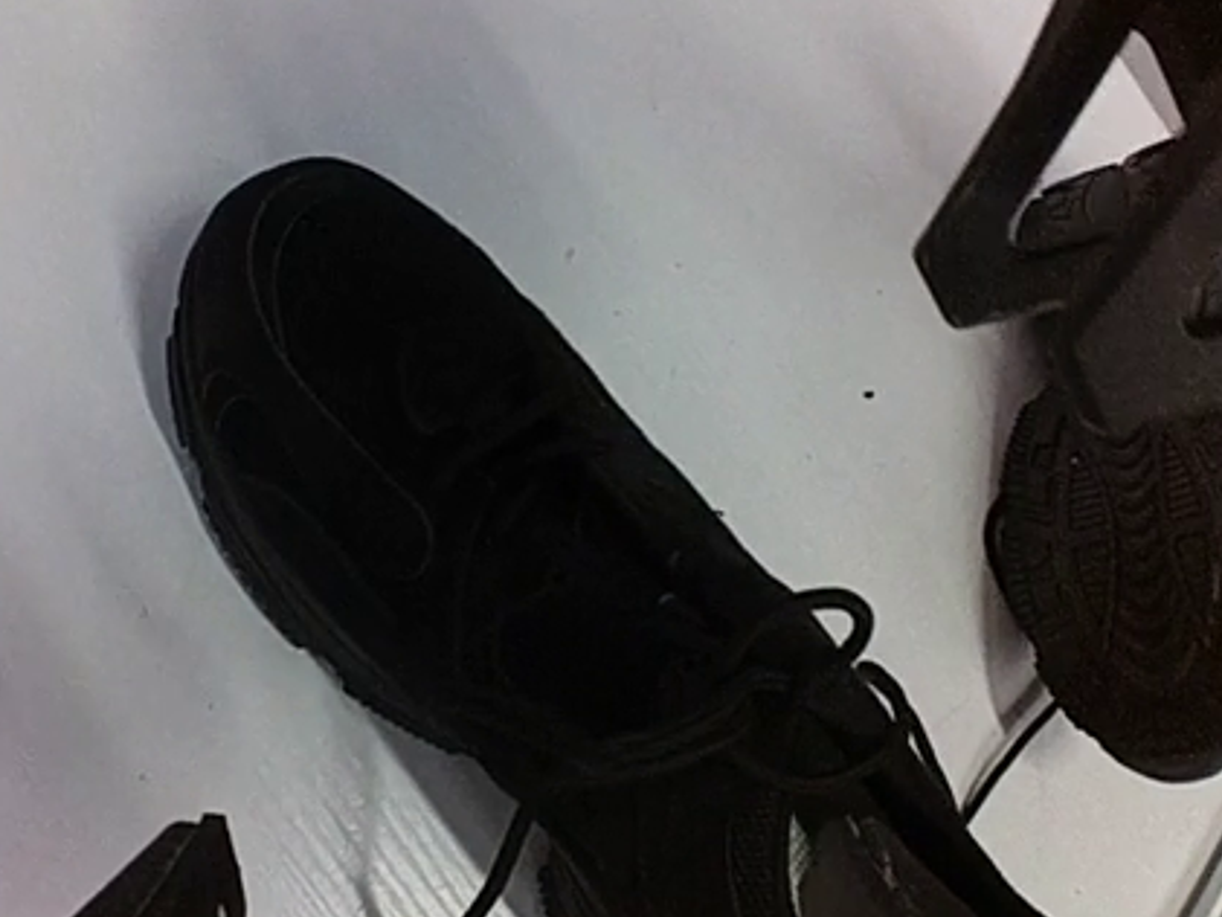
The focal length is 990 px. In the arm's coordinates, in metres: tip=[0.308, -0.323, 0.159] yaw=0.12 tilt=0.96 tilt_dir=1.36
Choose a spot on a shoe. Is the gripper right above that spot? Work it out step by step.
Shoe: at (500, 590)
Going straight down, the gripper lands at: (276, 821)
Gap right in the image ~ 0.027 m
Gap up in the image ~ 0.048 m
Image right, in the arm's axes = (cos(yaw), sin(yaw)) = (cos(0.12), sin(0.12)) = (0.993, 0.120)
Image up, in the arm's axes = (-sin(yaw), cos(yaw)) = (-0.120, 0.993)
Move = gap right * image right + gap up * image up = 0.027 * (0.993, 0.120) + 0.048 * (-0.120, 0.993) = (0.021, 0.051) m
New position = tip + move = (0.308, -0.323) + (0.021, 0.051) = (0.329, -0.272) m
Distance to move = sqrt(0.021**2 + 0.051**2) = 0.055 m
Lined up (within 0.02 m)? 0.055 >= 0.02, so no
